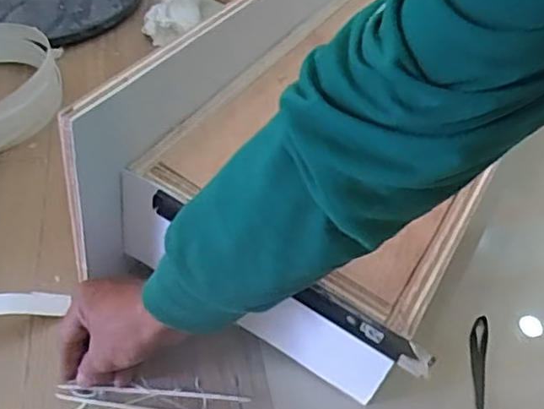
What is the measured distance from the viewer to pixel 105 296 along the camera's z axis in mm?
467

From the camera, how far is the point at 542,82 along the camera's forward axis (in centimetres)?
24.5

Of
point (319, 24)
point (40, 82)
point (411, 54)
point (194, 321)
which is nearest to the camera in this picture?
point (411, 54)

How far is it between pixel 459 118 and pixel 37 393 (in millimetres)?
426

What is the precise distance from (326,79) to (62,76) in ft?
2.160

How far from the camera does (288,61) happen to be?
59.0 cm

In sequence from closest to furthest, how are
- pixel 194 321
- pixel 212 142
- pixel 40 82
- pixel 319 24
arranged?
pixel 194 321 < pixel 212 142 < pixel 319 24 < pixel 40 82

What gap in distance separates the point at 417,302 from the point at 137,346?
0.208m

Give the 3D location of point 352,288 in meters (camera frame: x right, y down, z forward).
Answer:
(0.060, 0.061, 0.439)

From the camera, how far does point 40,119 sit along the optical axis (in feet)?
2.462

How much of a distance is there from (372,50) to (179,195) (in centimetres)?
24.5

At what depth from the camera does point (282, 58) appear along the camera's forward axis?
0.592 meters

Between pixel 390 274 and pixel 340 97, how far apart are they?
209 mm

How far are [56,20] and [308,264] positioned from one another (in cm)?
71.0

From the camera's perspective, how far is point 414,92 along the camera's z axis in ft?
0.842

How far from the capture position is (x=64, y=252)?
635mm

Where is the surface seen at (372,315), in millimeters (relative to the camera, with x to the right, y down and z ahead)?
(73, 80, 430)

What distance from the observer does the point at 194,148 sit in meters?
0.501

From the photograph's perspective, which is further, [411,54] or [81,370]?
[81,370]

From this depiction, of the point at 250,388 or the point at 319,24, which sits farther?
the point at 319,24

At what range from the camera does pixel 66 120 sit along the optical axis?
1.297 ft

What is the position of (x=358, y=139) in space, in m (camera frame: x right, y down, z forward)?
(0.042, -0.032, 0.283)

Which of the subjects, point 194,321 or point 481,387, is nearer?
point 194,321
